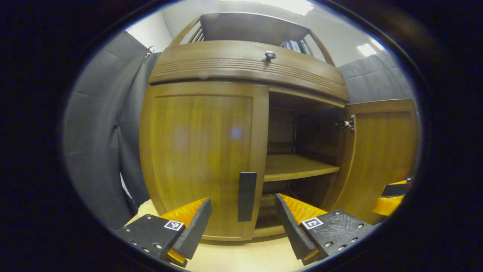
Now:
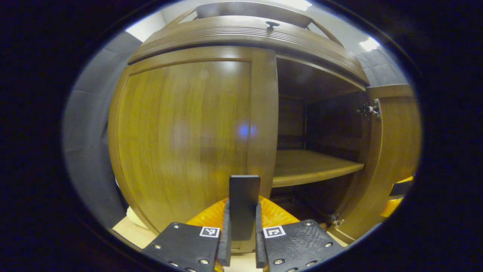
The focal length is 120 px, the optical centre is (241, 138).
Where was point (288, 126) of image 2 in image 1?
[279, 134]
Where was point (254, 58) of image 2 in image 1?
[253, 94]
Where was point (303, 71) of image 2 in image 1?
[289, 97]
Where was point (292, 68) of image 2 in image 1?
[281, 95]
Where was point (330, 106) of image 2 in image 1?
[316, 118]
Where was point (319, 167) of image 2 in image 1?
[299, 169]
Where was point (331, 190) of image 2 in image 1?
[316, 189]
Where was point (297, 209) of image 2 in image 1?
hidden
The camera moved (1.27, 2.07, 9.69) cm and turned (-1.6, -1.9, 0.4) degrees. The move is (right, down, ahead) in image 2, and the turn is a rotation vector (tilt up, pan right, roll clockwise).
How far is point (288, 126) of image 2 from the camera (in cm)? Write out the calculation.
Match in image 1: (279, 134)
Lens distortion: small
With the camera's turn undone = (279, 134) rotated by (1.6, 1.9, -0.4) degrees = (283, 130)
Parallax in x = 283 - 288 = -5 px, too small to triangulate
Estimated depth ≈ 52.9 cm
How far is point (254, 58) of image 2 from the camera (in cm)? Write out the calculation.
Match in image 1: (253, 94)
Lens distortion: too large to triangulate
Estimated depth ≈ 13.9 cm
